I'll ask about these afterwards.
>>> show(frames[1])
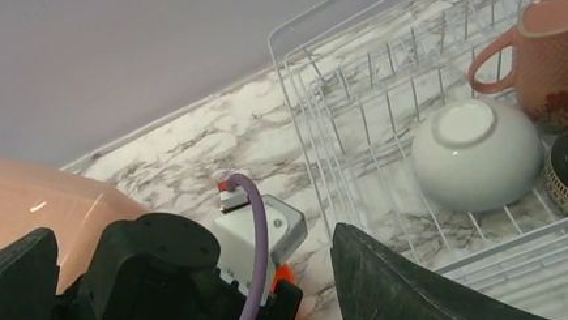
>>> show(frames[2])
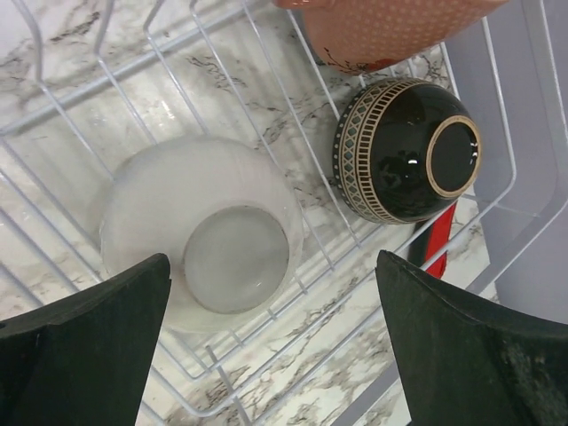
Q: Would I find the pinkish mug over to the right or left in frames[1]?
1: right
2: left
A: 1
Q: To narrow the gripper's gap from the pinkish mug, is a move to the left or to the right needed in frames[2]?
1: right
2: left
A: 1
